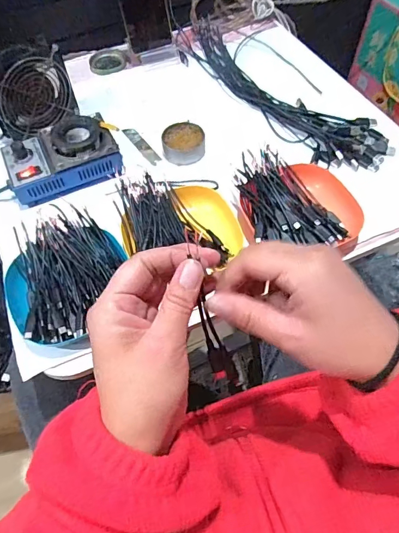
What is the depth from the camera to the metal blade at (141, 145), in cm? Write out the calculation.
Edge pixels: (124, 129), (156, 164)
Real size parallel to the image plane ~ 7.3 cm
Size in pixels = sqrt((156 - 124)**2 + (164 - 129)**2) = 47 px
Focal length ~ 400 px
Distance from the camera = focal length * real size / size in pixels = 400 * 7.3 / 47 = 62.1 cm
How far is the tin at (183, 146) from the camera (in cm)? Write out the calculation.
Edge pixels: (161, 143), (205, 143)
Real size parallel to the image plane ~ 6.5 cm
Size in pixels = 205 - 161 = 44 px
Distance from the camera = focal length * real size / size in pixels = 400 * 6.5 / 44 = 59.1 cm
